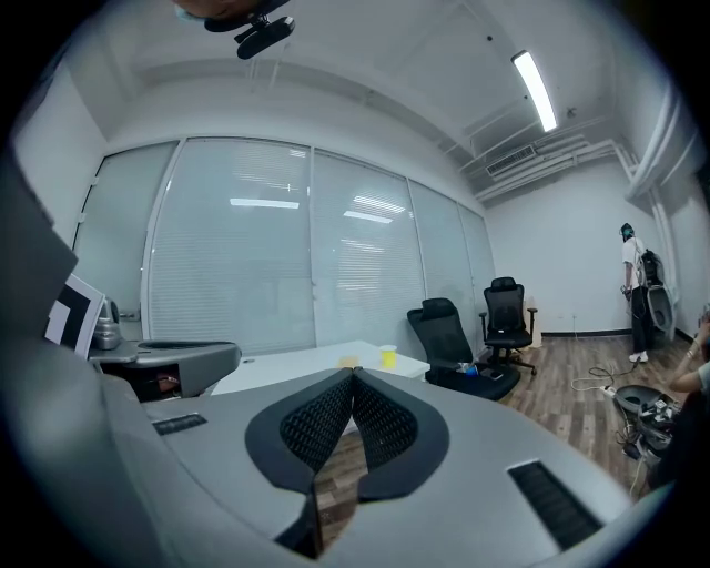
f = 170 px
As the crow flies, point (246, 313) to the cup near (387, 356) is 31.6 in.
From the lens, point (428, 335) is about 48.9 in away.
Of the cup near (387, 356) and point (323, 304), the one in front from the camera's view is the cup near (387, 356).
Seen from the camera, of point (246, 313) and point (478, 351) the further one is point (478, 351).
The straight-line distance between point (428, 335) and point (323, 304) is 33.8 in.
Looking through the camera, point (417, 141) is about 78.1 in away.
